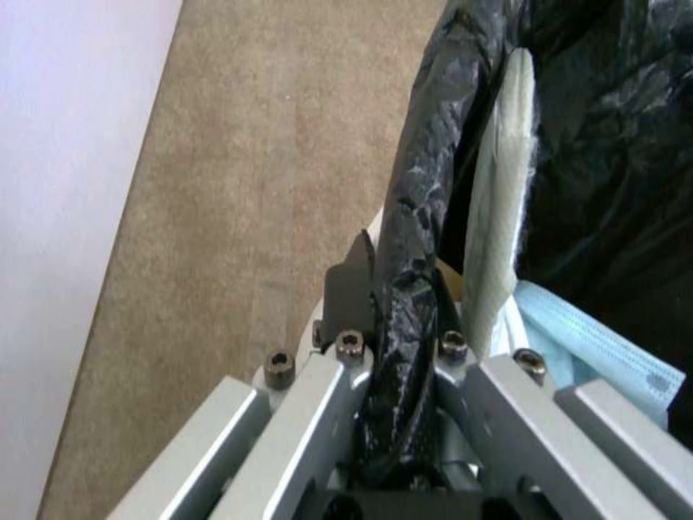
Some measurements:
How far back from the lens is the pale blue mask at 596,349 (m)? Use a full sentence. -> The camera's distance to the pale blue mask at 596,349 comes out to 0.181 m.
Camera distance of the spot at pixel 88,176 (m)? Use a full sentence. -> From the lens, the spot at pixel 88,176 is about 0.408 m away.
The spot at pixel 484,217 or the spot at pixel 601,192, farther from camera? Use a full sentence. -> In this photo, of the spot at pixel 484,217 and the spot at pixel 601,192, the more distant one is the spot at pixel 601,192.
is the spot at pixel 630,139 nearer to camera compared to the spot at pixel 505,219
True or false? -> false
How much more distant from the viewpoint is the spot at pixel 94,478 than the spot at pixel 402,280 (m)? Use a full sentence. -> Relative to the spot at pixel 402,280, the spot at pixel 94,478 is further back by 0.273 m.
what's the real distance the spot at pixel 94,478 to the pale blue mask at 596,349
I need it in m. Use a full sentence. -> distance from the spot at pixel 94,478 to the pale blue mask at 596,349 is roughly 0.471 m
